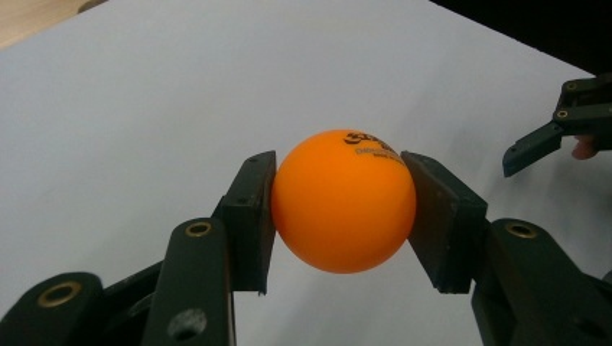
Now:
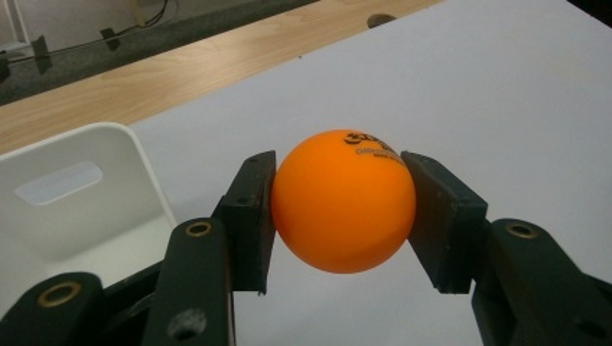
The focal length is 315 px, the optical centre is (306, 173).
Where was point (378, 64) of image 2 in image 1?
[72, 66]
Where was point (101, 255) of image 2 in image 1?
out of view
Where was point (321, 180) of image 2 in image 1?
moved
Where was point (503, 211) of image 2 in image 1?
hidden
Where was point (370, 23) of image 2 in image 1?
[84, 13]
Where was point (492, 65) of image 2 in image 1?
[239, 35]
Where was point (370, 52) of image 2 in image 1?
[59, 52]
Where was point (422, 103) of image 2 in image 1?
[138, 106]
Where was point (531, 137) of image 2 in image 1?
[290, 114]
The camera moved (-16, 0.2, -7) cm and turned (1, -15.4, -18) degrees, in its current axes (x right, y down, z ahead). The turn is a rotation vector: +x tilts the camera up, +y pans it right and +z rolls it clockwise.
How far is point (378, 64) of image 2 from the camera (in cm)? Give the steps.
In image 1: (72, 66)
Lens distortion: small
With the camera's turn undone = (72, 66) rotated by (-1, 15.4, 18) degrees = (219, 39)
Parallax in x = 219 - 378 = -159 px
Pixels from centre = 219 - 306 = -87 px
Depth = (focal length · move right - pixels from centre · move ahead) / parallax = (315 · (-16) - (-87) · (-7)) / (-159) = (-5040 - 609) / (-159) = -5649 / (-159) = 35.5 cm
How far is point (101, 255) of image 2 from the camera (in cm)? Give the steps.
In image 1: out of view, so can't triangulate
Depth ≈ 22.7 cm
